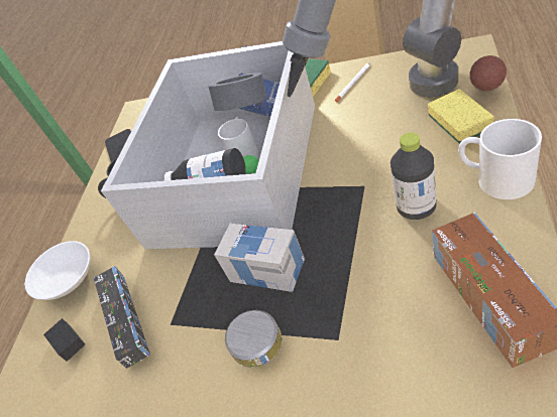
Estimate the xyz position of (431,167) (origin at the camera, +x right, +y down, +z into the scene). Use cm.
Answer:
(24.0, -6.4, 81.4)

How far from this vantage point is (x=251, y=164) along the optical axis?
40.97 inches

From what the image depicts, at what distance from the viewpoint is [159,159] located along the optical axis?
106.5 cm

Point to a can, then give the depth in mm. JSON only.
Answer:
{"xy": [253, 338], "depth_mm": 772}

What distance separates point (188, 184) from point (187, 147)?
14.24 inches

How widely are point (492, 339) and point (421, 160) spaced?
0.284 m

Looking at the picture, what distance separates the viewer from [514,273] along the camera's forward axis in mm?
694

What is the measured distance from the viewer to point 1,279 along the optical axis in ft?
7.840

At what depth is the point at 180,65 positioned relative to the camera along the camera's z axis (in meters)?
1.139

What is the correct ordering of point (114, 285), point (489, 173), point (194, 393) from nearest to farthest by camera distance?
point (194, 393), point (489, 173), point (114, 285)

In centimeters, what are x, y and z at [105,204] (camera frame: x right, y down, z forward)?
(-38.8, -0.8, 114.2)

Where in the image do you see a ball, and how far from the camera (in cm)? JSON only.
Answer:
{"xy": [487, 73], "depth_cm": 100.8}

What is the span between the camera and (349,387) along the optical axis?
721 millimetres

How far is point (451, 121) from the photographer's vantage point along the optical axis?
0.980m

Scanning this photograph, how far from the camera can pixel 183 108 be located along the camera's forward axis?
117.6 cm

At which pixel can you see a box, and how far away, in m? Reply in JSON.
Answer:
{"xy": [498, 290], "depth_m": 0.683}

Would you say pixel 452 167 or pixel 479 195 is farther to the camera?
pixel 452 167

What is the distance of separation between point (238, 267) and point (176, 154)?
391 mm

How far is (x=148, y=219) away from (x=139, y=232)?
53 millimetres
